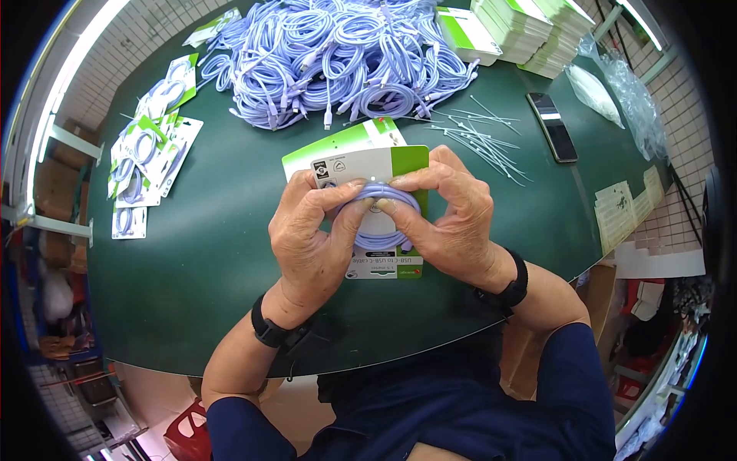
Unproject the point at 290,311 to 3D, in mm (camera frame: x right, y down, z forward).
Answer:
(-73, 87, 225)

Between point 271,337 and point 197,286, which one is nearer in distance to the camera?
point 271,337

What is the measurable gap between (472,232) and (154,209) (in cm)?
57.7

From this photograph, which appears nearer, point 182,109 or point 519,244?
point 519,244

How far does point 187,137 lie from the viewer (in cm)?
37.8

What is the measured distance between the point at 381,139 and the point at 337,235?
0.626 feet

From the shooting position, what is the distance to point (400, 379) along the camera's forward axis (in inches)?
12.29

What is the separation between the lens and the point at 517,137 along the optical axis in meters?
0.334

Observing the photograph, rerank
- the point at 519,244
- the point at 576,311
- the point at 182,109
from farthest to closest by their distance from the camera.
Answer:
the point at 182,109 > the point at 519,244 > the point at 576,311

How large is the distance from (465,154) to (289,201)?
0.288 metres

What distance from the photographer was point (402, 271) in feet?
0.952

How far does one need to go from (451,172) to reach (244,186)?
329 mm

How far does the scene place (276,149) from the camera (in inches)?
14.41

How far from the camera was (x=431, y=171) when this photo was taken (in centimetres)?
17.4

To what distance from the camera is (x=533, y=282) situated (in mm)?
228

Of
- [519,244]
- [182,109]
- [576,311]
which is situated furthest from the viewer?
[182,109]

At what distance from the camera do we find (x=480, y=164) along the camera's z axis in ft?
1.094

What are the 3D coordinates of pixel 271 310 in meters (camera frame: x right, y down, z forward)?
(-0.096, 0.089, 0.228)

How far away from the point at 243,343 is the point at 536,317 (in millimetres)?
368

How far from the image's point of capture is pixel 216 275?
331 mm

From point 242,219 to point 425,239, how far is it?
290 mm

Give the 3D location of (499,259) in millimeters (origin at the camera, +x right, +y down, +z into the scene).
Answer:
(147, 34, 219)
